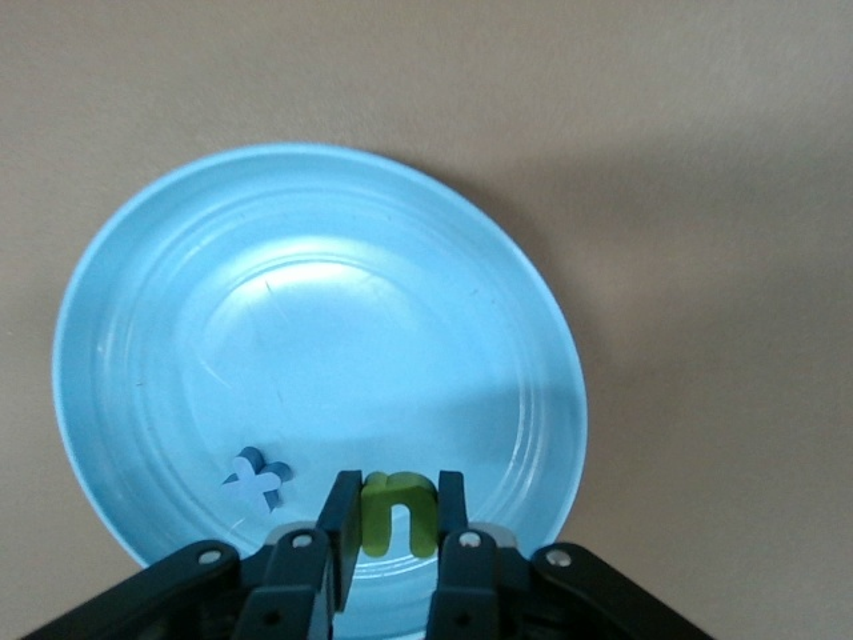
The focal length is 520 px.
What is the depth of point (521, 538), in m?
0.200
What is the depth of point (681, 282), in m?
0.188
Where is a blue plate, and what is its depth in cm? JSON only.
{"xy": [303, 303], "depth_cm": 19.9}
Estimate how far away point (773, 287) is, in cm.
18.6
